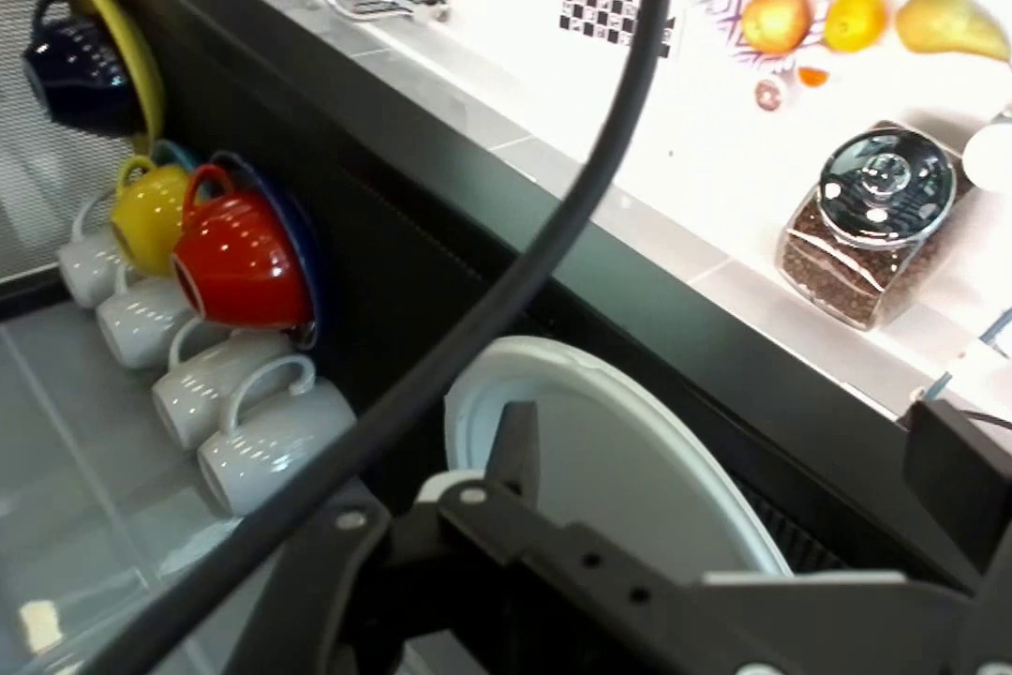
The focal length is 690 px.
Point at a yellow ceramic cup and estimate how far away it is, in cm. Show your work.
Location: (152, 220)
Edge pixels: (136, 269), (157, 165)
Span in pixels = sqrt((157 - 136)^2 + (269 - 165)^2) = 106 px
Real span ≈ 8.2 cm
Depth = focal length * real span / span in pixels = 690 * 8.2 / 106 = 53.4 cm
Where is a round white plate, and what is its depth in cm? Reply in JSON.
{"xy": [640, 468], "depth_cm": 25.8}
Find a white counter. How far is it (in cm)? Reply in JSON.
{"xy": [715, 140], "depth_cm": 98.7}
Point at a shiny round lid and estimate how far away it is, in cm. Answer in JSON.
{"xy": [887, 192], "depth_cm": 68.1}
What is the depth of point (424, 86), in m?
1.181
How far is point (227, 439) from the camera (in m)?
0.495
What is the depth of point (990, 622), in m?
0.076
